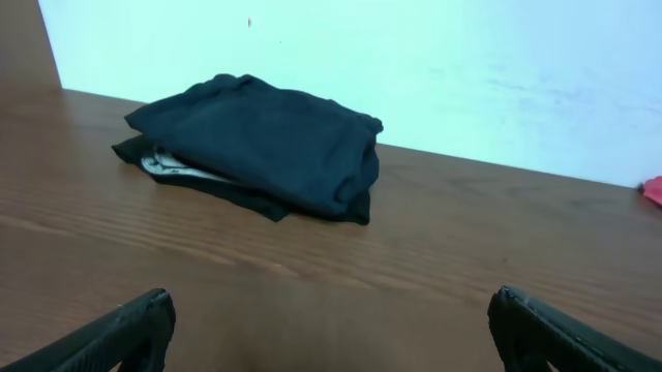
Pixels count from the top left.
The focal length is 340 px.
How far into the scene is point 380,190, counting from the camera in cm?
47.8 centimetres
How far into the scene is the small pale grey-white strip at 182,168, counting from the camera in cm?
39.4 centimetres
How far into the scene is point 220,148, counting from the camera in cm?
34.6 centimetres
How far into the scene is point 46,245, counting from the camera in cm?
30.4 centimetres
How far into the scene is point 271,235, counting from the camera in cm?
36.3 centimetres
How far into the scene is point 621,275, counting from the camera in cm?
39.4 centimetres
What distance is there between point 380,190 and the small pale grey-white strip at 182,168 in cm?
25.9 centimetres
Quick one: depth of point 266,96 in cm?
45.1 centimetres
